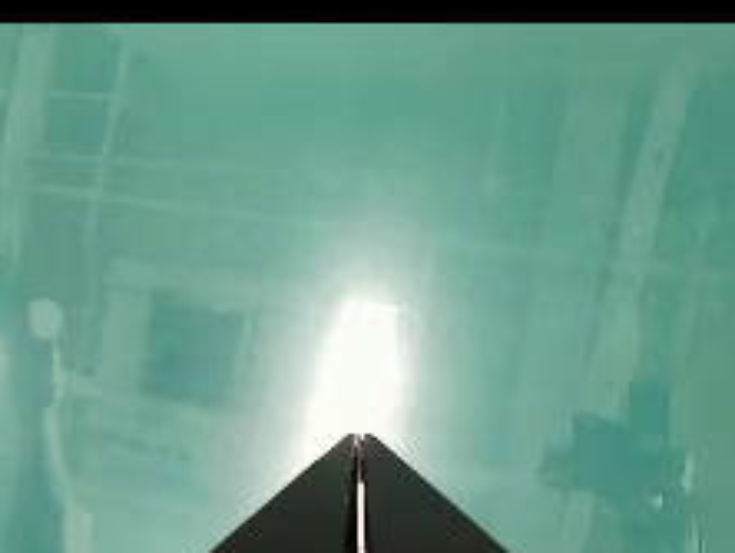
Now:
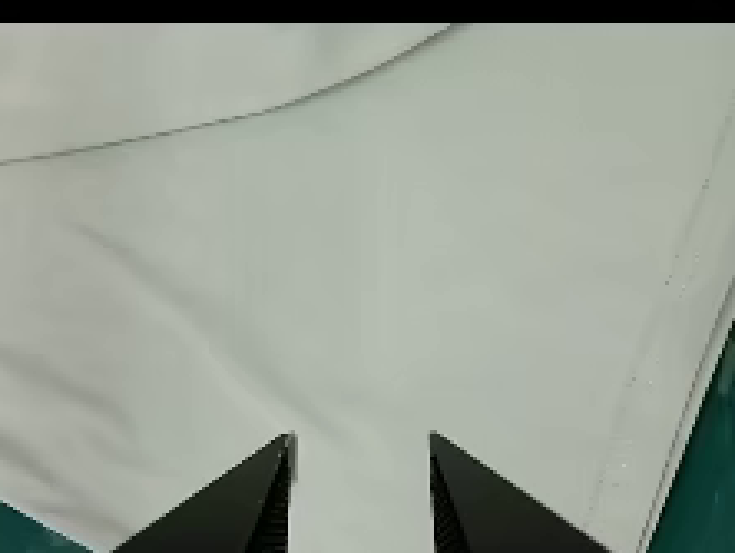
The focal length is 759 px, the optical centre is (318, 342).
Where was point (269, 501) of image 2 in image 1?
on the gripper
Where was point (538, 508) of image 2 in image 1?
on the gripper
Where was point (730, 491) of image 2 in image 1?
out of view
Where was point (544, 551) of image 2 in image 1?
on the gripper
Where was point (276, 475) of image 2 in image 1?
on the gripper
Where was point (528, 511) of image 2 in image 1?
on the gripper
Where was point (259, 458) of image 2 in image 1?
on the gripper
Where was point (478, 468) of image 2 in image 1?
on the gripper
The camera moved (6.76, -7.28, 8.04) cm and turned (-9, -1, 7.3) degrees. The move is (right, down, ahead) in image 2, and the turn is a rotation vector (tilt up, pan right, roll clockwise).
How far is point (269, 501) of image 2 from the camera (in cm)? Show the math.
In image 1: it moves with the camera, so can't triangulate
Estimated depth ≈ 14.0 cm
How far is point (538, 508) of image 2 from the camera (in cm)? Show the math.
In image 1: it moves with the camera, so can't triangulate
Estimated depth ≈ 12.5 cm
